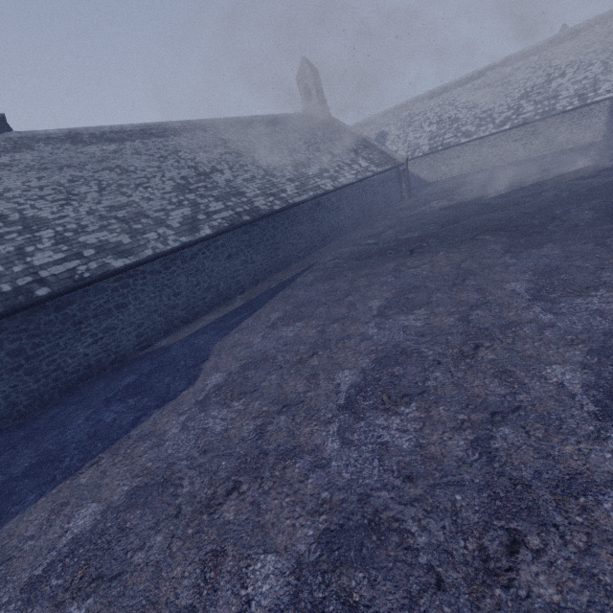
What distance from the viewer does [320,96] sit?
26656mm

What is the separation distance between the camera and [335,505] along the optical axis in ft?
12.1

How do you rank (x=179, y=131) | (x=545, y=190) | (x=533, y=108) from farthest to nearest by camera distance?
(x=533, y=108), (x=179, y=131), (x=545, y=190)

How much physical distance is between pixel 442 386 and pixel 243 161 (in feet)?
54.6

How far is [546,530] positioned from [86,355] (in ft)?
37.1

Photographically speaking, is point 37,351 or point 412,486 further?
point 37,351

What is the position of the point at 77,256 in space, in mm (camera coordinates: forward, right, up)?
(9836, -7362, 1614)

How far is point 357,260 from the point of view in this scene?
13312 mm

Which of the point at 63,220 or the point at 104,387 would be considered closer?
the point at 104,387

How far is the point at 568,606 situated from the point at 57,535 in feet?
20.2

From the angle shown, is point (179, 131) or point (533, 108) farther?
point (533, 108)

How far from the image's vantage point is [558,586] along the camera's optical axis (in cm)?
250

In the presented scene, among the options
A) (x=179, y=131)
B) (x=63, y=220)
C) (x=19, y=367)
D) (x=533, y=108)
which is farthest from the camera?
(x=533, y=108)

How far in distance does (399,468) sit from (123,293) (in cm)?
1005

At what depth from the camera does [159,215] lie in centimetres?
1234

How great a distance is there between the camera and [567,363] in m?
4.61

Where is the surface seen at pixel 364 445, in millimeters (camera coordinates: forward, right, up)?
(4336, 820, -1971)

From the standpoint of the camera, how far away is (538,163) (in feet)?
74.9

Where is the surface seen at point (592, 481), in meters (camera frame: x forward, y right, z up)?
(3.11, 2.90, -1.78)

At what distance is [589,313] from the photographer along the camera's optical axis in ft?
18.0

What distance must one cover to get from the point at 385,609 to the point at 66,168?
1693 cm

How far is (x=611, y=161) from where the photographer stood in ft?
53.1

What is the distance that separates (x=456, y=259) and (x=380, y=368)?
5967 millimetres
